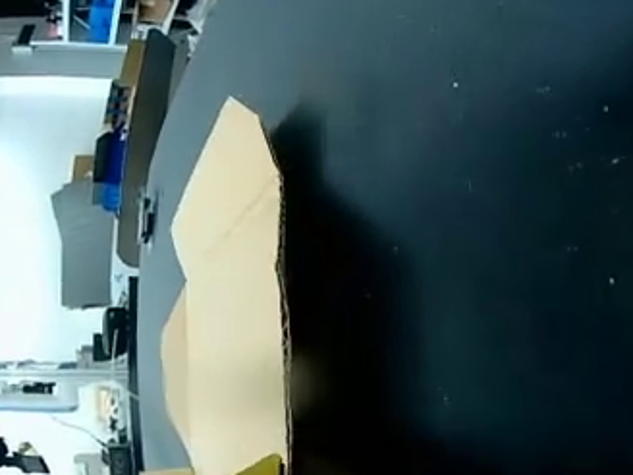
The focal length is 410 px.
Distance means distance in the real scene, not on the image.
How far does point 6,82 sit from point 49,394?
2863 mm

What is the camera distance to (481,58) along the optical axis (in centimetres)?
8.3

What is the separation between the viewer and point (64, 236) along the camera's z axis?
8.888ft

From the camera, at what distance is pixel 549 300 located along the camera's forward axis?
64mm

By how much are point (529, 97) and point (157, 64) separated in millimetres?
2293

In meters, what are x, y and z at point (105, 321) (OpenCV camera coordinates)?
(-0.739, 0.270, 1.264)

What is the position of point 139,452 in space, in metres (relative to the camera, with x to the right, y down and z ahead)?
(-0.599, 0.706, 1.136)

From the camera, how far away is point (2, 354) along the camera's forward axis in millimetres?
2397

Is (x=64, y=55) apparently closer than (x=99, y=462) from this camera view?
No

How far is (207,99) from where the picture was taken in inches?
13.02

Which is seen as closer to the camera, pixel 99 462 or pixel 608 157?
pixel 608 157

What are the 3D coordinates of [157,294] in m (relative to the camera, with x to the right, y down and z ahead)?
(-0.197, 0.066, 0.475)

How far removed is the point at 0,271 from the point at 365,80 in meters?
3.48

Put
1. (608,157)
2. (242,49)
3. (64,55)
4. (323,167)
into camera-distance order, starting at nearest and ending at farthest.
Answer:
(608,157) < (323,167) < (242,49) < (64,55)

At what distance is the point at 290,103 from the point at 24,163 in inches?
141.53

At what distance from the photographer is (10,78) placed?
2567 millimetres

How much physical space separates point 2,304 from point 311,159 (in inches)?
134.49

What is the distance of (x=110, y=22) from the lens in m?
2.66

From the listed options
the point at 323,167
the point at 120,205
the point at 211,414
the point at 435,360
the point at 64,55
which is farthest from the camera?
the point at 64,55

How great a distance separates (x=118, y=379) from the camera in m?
1.21

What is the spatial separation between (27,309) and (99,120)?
169.2cm

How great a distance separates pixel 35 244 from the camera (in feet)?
8.86
